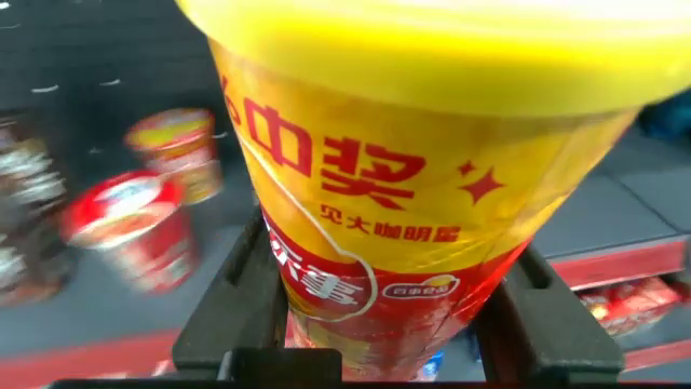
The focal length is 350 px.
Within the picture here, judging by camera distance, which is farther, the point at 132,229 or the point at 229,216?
the point at 229,216

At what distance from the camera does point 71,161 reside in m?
0.506

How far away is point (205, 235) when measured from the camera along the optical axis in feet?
1.447

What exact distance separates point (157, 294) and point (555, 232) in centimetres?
46.8

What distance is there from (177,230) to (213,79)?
23.2 centimetres

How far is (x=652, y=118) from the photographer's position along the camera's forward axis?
59.5cm

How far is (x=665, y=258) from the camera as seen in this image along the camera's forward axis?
459mm

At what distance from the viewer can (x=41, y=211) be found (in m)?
0.422

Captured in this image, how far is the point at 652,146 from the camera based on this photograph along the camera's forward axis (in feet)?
1.936

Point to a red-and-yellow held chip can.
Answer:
[410,185]

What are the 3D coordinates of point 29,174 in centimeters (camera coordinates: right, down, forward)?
(-34.2, -2.9, 39.5)

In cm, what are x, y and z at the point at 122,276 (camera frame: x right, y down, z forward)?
(-24.4, 8.3, 39.8)

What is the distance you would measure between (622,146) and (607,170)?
0.081m

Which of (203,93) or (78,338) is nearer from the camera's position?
(78,338)

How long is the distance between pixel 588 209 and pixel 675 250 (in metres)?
0.107

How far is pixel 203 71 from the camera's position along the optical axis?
0.474 m

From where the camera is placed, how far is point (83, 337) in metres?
0.350
